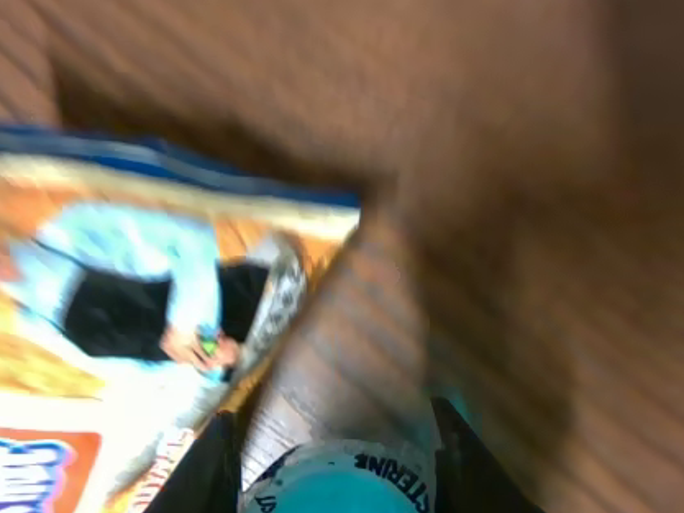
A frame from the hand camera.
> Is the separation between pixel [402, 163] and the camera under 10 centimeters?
no
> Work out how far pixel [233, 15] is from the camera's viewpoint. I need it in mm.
I'd say 170 millimeters.
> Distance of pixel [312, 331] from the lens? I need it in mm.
Approximately 171 millimeters.
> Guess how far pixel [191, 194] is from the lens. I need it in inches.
Pixel [191, 194] sits about 5.2 inches away.
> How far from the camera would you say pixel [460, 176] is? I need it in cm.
It's about 16.8 centimeters away.
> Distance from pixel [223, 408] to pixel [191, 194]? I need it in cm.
It's about 5.5 centimeters.
